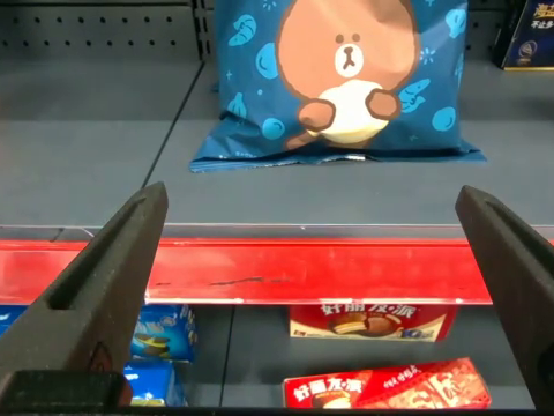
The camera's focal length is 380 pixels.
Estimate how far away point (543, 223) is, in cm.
23.2
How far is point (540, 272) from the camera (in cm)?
8.6
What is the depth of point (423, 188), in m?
0.260
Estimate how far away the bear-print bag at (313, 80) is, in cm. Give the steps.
Real size ≈ 17.2 cm
Endpoints: (219, 85), (461, 74)
Size in pixels = √((461 - 219)² + (85 - 74)²) = 242 px
Depth = focal length × real size / size in pixels = 380 × 17.2 / 242 = 27.0 cm
